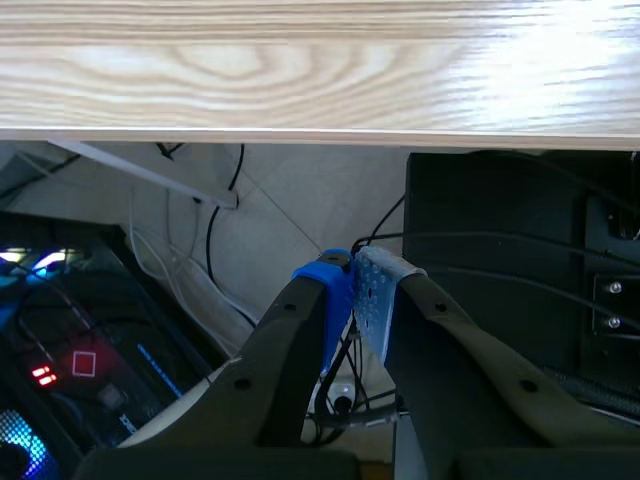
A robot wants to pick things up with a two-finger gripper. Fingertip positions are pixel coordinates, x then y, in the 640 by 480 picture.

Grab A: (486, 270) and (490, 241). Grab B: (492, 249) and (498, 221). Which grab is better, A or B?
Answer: B

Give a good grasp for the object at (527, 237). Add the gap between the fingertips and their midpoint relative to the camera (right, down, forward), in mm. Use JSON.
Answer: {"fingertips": [[542, 261], [546, 222]], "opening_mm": 37, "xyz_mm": [206, -6, 363]}

